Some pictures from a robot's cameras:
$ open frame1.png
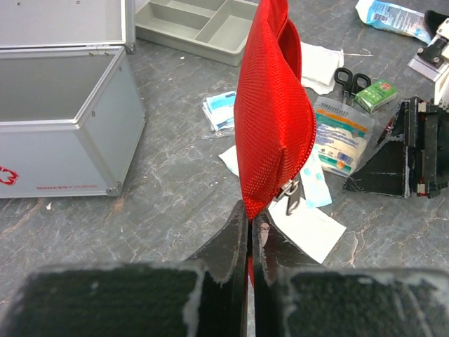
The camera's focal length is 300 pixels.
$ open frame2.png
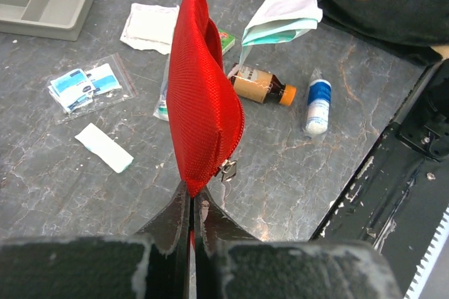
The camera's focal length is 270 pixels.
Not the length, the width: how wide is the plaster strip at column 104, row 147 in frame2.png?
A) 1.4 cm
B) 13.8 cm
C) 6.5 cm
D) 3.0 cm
D
